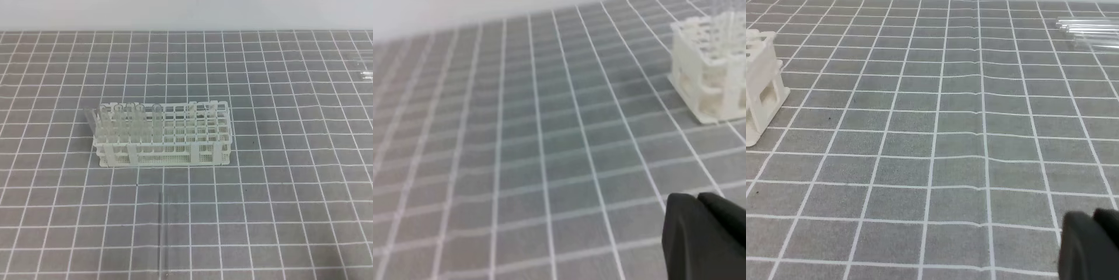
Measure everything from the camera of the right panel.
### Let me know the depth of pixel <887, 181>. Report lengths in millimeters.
341 millimeters.

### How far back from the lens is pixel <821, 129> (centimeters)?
40.0 centimeters.

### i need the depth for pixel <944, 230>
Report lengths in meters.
0.298 meters.

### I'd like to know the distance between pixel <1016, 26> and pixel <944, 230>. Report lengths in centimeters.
40.1 centimeters.

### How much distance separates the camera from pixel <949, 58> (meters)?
0.526 meters.

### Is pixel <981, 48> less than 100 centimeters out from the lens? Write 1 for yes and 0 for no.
1

